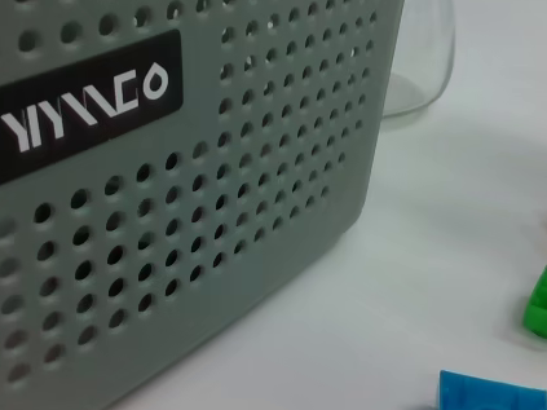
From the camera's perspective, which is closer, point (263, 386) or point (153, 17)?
point (153, 17)

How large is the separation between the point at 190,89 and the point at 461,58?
1.336 feet

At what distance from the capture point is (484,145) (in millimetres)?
437

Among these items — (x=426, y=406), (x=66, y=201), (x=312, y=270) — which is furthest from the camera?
(x=312, y=270)

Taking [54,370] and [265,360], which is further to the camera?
[265,360]

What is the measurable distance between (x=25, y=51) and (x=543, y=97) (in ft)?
1.365

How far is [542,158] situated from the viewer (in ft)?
1.402

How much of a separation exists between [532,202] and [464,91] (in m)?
0.150

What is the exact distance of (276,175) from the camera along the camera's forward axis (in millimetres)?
254

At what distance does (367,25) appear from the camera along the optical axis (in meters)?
0.272

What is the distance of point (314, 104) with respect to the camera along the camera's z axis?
259mm

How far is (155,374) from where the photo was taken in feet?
0.833

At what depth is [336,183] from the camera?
0.973 feet

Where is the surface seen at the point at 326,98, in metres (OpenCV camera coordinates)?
(0.018, -0.036, 0.265)

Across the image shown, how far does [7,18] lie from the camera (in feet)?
0.509

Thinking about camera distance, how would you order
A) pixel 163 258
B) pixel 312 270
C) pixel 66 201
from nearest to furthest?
pixel 66 201 → pixel 163 258 → pixel 312 270

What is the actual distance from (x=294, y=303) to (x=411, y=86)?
0.204 meters

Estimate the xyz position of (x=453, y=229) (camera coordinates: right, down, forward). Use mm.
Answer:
(79, 11, 352)

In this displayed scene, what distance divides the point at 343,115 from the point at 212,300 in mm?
82

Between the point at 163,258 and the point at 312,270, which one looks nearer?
the point at 163,258

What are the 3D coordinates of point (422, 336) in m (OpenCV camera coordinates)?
(0.053, 0.047, 0.283)

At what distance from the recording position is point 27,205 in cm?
17.6

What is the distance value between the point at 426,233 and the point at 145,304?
161 millimetres
